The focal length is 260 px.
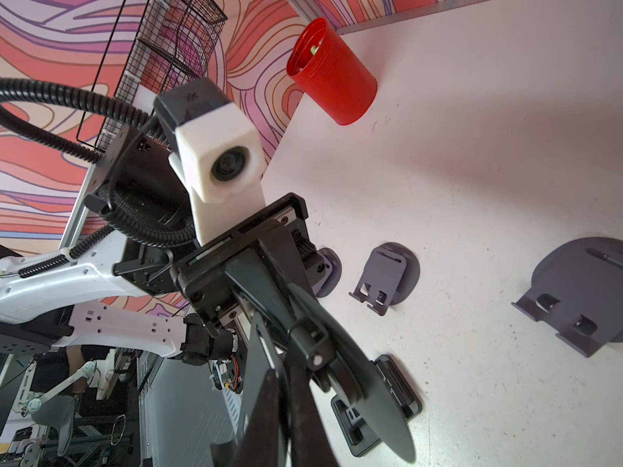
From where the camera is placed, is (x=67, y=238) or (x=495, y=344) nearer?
(x=495, y=344)

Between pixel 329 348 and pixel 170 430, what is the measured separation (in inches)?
32.46

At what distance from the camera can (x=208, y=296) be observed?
167 millimetres

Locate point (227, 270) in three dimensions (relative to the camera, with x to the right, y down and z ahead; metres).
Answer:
(-0.051, 0.021, 0.155)

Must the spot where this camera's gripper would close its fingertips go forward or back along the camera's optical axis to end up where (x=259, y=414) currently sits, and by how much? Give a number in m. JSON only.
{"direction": "back", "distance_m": 0.022}

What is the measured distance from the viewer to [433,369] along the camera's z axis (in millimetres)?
332

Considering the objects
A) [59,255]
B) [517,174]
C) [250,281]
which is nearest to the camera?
[250,281]

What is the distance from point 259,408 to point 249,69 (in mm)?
794

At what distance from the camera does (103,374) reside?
3.598ft

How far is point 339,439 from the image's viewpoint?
38.0cm

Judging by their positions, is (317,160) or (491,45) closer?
(491,45)

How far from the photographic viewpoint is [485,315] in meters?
0.317

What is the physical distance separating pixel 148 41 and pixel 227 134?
635 mm

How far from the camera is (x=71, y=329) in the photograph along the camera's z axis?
1.115ft

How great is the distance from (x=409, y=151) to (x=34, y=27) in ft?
2.402

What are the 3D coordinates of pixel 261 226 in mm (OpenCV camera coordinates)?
(-35, -4, 174)

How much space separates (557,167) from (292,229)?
310 millimetres

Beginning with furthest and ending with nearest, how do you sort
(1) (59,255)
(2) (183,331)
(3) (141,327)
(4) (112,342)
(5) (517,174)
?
(2) (183,331) → (3) (141,327) → (4) (112,342) → (5) (517,174) → (1) (59,255)

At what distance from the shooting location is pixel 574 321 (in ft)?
0.843

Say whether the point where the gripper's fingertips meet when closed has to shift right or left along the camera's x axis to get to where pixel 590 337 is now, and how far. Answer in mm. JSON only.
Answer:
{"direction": "right", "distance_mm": 245}

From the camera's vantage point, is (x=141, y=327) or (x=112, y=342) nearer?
(x=112, y=342)

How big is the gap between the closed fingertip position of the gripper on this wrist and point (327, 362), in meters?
0.030

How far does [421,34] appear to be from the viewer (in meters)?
0.509

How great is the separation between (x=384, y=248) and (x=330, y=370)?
317mm

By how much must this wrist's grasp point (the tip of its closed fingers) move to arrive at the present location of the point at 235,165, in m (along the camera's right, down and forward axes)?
(-0.029, -0.081, 0.029)

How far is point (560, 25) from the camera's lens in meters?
0.357

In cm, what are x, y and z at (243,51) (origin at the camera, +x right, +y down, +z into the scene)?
(-18.3, -44.9, 67.5)
